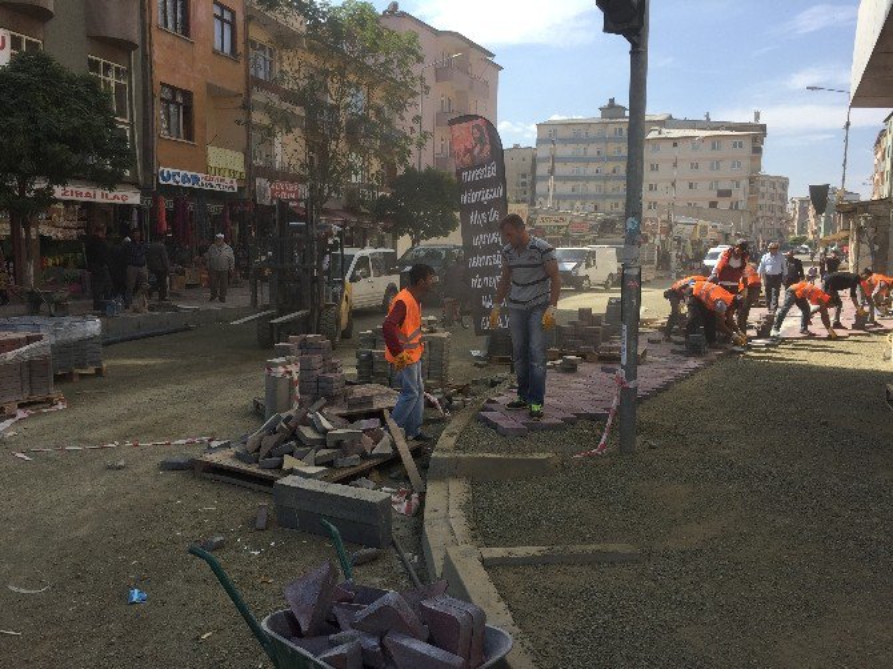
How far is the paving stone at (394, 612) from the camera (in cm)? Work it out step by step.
Edges: (351, 625), (427, 632)
Real size ~ 24.1 cm
Size in pixels = sqrt((427 - 351)**2 + (632 - 625)**2) = 76 px
Focal length ~ 780 px
Depth = focal length * real size / size in pixels = 780 * 24.1 / 76 = 247.3 cm
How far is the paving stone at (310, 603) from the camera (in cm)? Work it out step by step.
Edges: (298, 577), (323, 630)
Real size ~ 20.1 cm
Size in pixels = sqrt((323 - 298)**2 + (630 - 577)**2) = 59 px
Depth = focal length * real size / size in pixels = 780 * 20.1 / 59 = 265.7 cm
